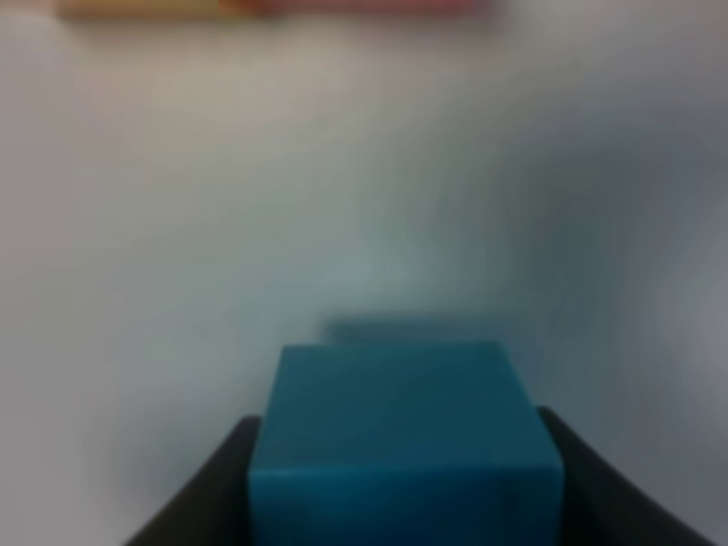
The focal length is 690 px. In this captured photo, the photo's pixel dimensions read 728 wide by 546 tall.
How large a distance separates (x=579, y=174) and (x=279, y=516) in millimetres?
89

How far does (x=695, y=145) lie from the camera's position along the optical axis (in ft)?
0.456

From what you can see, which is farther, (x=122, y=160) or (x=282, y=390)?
(x=122, y=160)

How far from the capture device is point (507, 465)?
0.320 ft

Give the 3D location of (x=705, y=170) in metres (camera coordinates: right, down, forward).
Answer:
(0.068, -0.021, 0.141)

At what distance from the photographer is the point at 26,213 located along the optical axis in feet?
0.467

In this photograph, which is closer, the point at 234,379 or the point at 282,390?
the point at 282,390

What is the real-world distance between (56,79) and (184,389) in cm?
6.9

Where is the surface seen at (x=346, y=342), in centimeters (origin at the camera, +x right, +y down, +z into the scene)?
(-0.4, 1.5, 15.1)

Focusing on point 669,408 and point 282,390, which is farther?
point 669,408

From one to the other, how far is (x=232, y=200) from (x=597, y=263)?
0.077 metres

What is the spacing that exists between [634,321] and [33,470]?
13.7 centimetres

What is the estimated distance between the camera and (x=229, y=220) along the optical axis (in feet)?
0.471

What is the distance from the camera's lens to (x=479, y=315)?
0.150m

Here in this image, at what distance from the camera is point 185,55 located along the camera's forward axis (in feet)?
0.441

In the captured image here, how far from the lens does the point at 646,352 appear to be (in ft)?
0.483

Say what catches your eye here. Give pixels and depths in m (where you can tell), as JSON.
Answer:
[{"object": "red cube", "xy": [375, 6]}, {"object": "blue cube", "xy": [404, 437], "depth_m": 0.103}, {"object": "orange cube", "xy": [138, 6]}]

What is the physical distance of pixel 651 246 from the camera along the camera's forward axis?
0.475 ft
